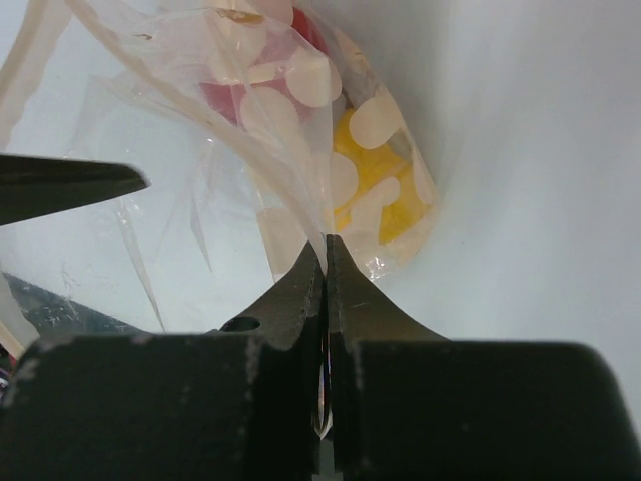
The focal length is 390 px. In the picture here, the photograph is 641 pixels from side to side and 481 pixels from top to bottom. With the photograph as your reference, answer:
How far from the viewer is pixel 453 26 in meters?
0.253

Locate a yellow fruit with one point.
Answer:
(386, 174)

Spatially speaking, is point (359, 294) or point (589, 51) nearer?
point (359, 294)

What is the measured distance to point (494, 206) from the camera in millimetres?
259

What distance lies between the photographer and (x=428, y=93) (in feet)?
0.866

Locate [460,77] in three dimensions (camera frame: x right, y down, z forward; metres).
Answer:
(0.093, -0.108, 0.256)

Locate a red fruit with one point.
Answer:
(225, 95)

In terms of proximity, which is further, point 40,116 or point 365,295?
point 40,116

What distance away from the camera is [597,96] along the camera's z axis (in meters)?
0.232

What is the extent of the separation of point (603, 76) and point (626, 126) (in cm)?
3.3

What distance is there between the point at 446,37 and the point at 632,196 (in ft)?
0.499

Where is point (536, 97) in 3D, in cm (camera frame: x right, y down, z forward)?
(13.7, -9.1, 24.3)

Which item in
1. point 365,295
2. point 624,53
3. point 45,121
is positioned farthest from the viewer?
point 45,121

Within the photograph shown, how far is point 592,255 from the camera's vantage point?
0.243 m

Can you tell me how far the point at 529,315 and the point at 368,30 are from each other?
0.223m

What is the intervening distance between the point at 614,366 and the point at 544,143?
0.150m

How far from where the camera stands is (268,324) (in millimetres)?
72

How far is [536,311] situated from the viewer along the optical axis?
0.259 metres

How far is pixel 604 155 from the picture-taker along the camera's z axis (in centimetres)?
23.5
